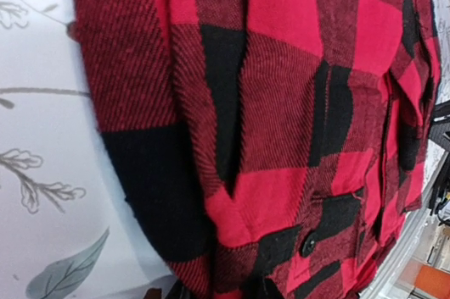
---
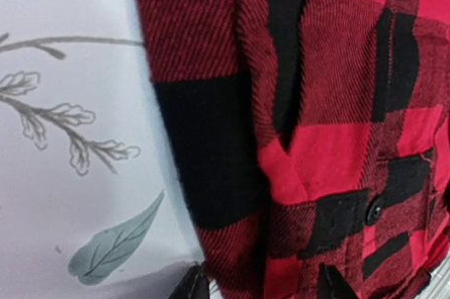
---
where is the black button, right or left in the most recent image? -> right
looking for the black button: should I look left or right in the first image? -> right
